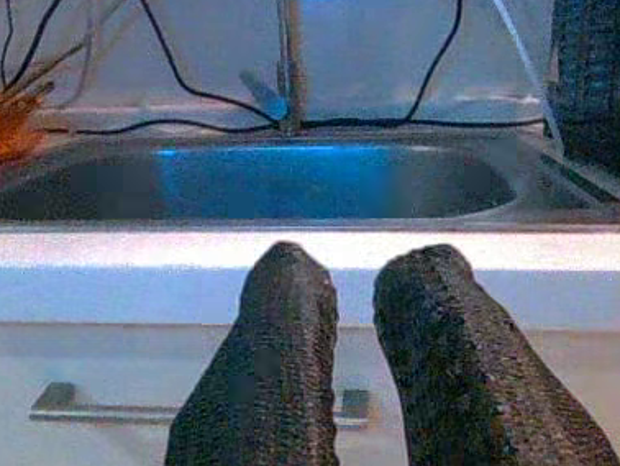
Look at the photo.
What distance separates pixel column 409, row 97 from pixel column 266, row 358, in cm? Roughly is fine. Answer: The distance is about 79 centimeters.
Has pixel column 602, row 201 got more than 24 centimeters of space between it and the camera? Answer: Yes.
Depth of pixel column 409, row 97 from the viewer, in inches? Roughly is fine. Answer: Estimated at 33 inches.
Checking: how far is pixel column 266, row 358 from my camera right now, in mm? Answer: I'd say 72 millimeters.
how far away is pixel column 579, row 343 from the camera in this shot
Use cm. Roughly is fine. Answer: Roughly 35 centimeters.
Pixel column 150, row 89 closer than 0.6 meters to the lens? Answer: No.
